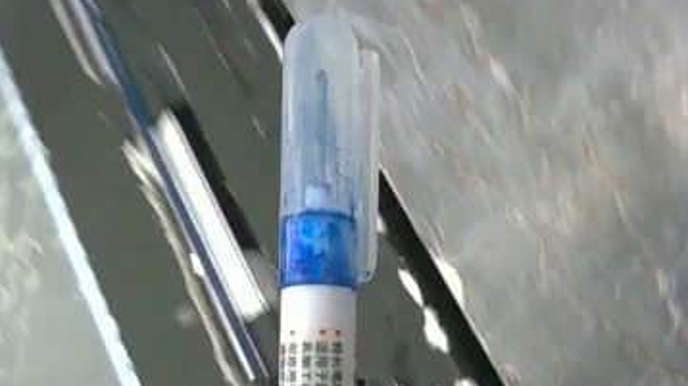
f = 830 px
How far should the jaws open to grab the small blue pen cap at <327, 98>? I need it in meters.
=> That'd be about 0.014 meters.
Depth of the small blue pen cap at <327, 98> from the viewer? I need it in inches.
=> Its depth is about 5.0 inches.
